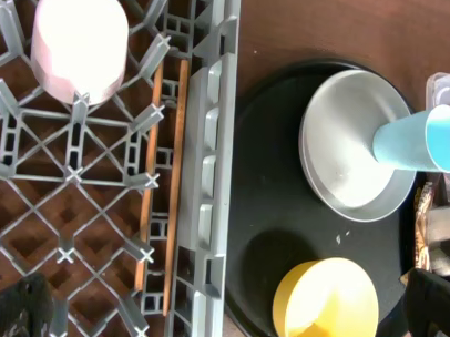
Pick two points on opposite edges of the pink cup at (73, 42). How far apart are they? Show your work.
Physical span ≈ 6.1 cm
Opposite edges: (33, 39), (126, 46)
Span in pixels = sqrt((126 - 33)^2 + (46 - 39)^2) = 93 px
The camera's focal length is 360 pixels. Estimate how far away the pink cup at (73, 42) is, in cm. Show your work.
Distance from the camera = focal length * physical span / span in pixels = 360 * 6.1 / 93 = 23.6 cm
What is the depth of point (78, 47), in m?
0.24
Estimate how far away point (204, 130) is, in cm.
31.1
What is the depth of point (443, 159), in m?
0.41
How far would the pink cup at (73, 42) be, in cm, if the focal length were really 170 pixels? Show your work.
Distance from the camera = focal length * physical span / span in pixels = 170 * 6.1 / 93 = 11.2 cm
